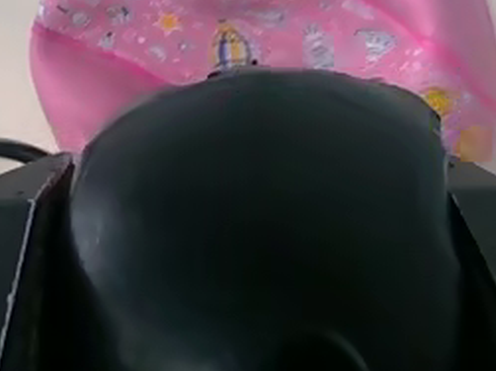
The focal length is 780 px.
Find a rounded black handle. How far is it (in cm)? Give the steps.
Position in the image: (253, 257)
Edge pixels: (80, 292), (458, 261)
Apparent span = √((458 - 80)² + (292 - 261)²) = 379 px
Physical span ≈ 3.3 cm
Distance = focal length · physical span / apparent span = 780 · 3.3 / 379 = 6.8 cm
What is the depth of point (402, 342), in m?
0.061
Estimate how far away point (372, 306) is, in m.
0.062
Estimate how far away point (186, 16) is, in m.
0.297
